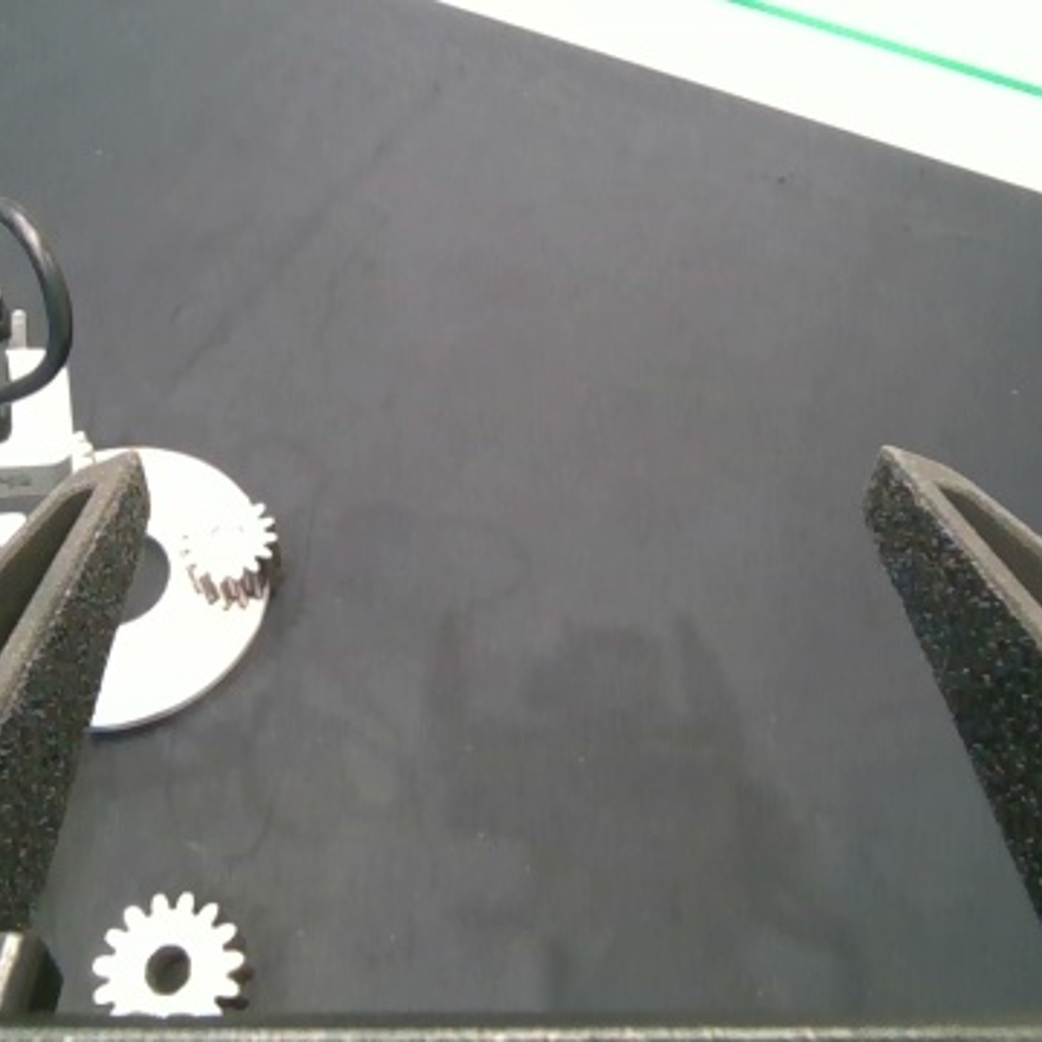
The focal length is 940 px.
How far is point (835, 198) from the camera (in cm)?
58.8
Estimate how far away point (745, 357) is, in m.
0.52
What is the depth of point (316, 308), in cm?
52.6
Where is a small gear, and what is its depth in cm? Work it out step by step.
Pixel: (172, 968)
Endpoints: (102, 955), (241, 955)
Size in pixels = 241 - 102 = 139 px
Real size ≈ 5.3 cm
Depth = focal length × real size / size in pixels = 940 × 5.3 / 139 = 35.8 cm
